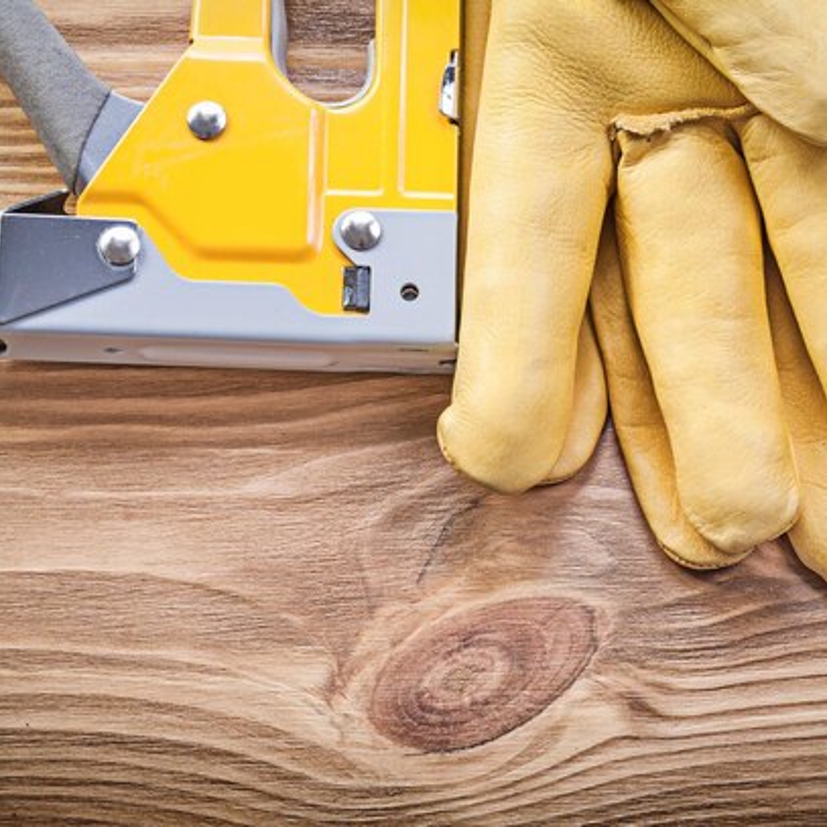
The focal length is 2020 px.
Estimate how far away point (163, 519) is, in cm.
42.2
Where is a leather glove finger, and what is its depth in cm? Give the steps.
Location: (706, 328)
Opposite edges: (669, 129), (750, 547)
Span in pixels = sqrt((750 - 669)^2 + (547 - 129)^2) = 426 px
Actual span ≈ 8.3 cm
Distance from the camera = focal length * actual span / span in pixels = 2020 * 8.3 / 426 = 39.4 cm
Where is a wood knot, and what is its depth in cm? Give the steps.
Location: (482, 673)
Opposite edges: (374, 722), (594, 620)
Span in pixels = sqrt((594 - 374)^2 + (722 - 620)^2) = 242 px
Actual span ≈ 5.0 cm
Distance from the camera = focal length * actual span / span in pixels = 2020 * 5.0 / 242 = 41.7 cm
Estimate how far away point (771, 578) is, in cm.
42.4
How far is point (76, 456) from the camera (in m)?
0.42
